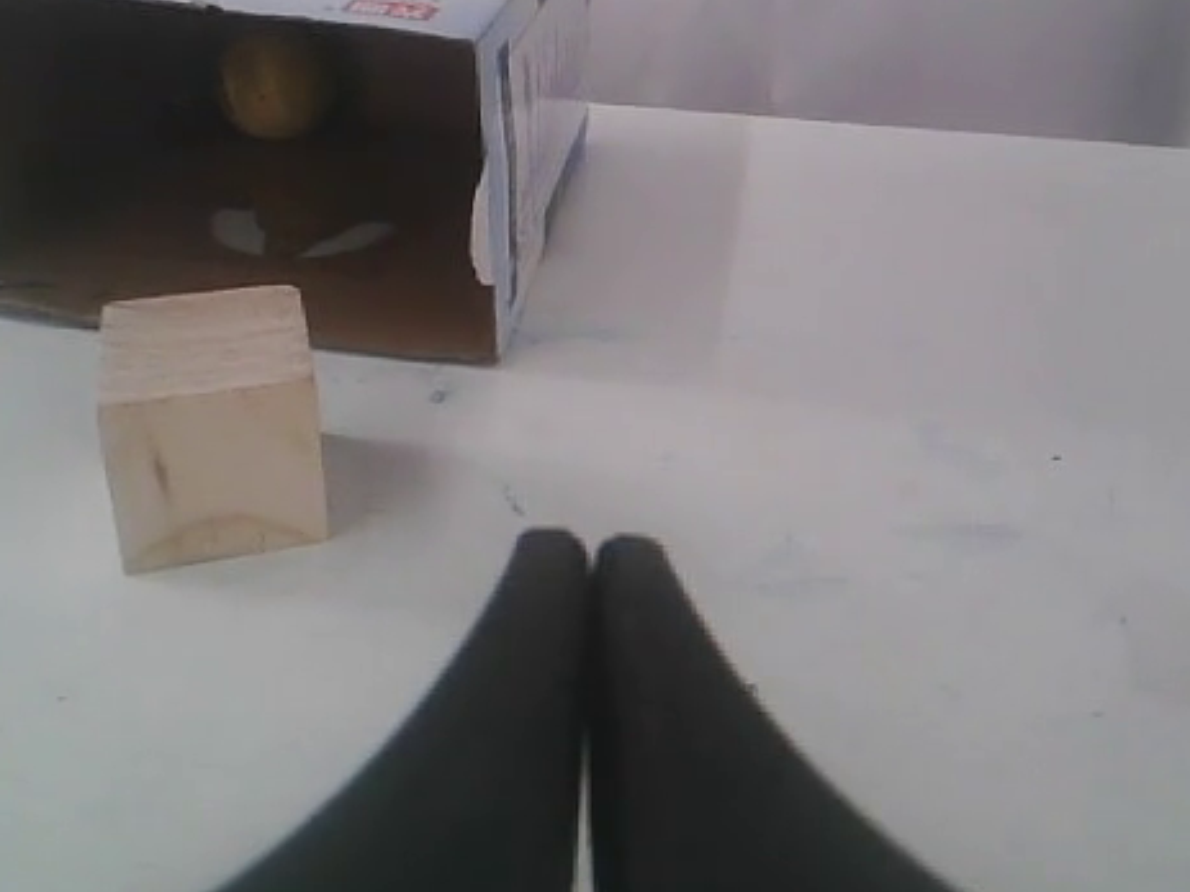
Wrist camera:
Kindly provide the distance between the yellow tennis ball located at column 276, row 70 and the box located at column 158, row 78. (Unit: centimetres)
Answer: Approximately 6.5 cm
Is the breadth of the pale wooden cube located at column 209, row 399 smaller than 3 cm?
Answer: No
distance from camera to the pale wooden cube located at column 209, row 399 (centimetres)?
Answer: Approximately 36.4 cm
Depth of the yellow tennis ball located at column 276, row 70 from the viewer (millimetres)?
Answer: Approximately 623 mm
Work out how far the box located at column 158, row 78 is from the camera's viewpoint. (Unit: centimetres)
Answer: Approximately 64.0 cm
